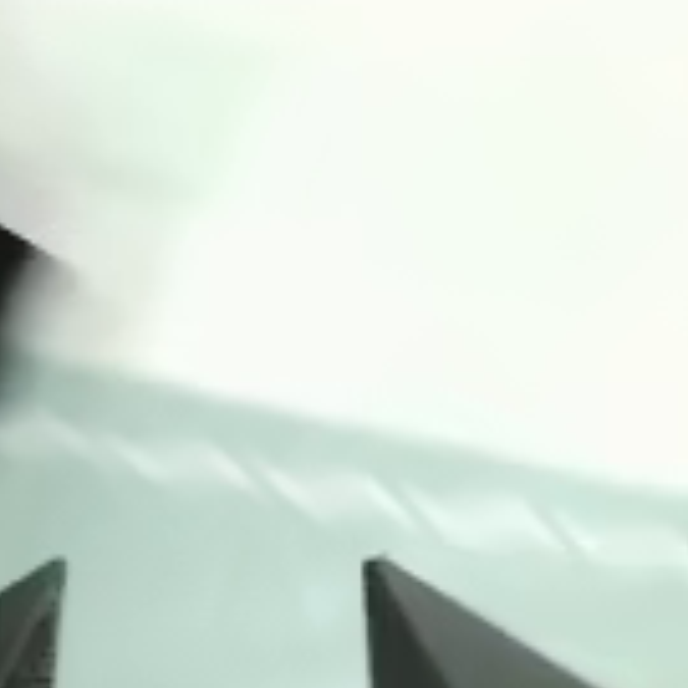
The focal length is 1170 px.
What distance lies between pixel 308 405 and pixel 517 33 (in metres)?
0.092

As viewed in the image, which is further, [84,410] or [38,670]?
[84,410]

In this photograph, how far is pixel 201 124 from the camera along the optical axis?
0.247 meters

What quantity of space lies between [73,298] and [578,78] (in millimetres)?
117

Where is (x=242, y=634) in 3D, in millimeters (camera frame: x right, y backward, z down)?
(-25, -284, 71)

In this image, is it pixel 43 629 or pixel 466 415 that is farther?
pixel 466 415

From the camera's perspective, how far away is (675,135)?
257mm

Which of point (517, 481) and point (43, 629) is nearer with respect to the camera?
point (43, 629)

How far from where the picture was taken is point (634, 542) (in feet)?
0.939

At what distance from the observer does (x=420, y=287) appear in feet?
0.859

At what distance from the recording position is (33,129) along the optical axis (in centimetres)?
24.4

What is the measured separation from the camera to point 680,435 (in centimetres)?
27.8

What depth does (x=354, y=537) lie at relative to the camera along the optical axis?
279 millimetres

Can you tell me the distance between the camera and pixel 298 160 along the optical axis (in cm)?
25.1

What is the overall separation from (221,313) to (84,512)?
0.193 ft

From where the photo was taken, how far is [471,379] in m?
0.270

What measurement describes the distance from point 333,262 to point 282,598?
3.31 inches

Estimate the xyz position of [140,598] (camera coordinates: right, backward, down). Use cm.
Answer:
(-4.9, -27.8, 6.2)

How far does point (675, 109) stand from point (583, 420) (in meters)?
0.071

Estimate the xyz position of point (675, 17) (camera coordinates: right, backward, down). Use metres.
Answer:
(0.067, -0.250, -0.066)

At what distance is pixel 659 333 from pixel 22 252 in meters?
0.142
